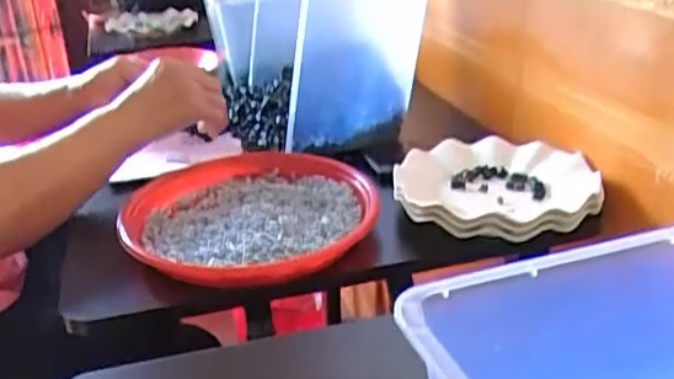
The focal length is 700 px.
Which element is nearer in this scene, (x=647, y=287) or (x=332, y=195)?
(x=647, y=287)

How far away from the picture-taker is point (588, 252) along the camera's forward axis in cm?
34.0

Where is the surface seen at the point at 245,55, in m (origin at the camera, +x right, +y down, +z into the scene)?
(-0.136, -0.198, 1.032)

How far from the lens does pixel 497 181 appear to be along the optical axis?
715 mm

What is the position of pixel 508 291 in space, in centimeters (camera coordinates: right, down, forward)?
(7.9, 4.7, 32.8)

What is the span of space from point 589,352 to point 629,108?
0.35 meters

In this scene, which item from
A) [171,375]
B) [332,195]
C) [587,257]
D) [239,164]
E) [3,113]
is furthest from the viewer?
[3,113]

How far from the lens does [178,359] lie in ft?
1.60

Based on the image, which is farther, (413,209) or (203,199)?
(203,199)

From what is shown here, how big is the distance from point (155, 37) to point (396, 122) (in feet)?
2.38

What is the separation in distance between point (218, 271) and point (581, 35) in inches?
20.05

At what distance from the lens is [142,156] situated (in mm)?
862

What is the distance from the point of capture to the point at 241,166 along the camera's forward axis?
2.574ft

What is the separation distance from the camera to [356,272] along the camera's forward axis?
1.995 ft

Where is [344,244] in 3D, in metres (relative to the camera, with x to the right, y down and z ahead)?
(0.007, 0.047, 0.598)

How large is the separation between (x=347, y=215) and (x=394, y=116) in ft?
0.68

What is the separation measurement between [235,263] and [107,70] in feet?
1.41

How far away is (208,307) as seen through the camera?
0.58 metres

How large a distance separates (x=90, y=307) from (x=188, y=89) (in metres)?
0.28

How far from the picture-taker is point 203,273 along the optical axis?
57.4cm

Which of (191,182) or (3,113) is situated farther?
(3,113)

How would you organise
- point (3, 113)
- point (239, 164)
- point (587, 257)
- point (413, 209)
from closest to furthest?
point (587, 257) < point (413, 209) < point (239, 164) < point (3, 113)

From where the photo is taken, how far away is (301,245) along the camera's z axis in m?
0.62
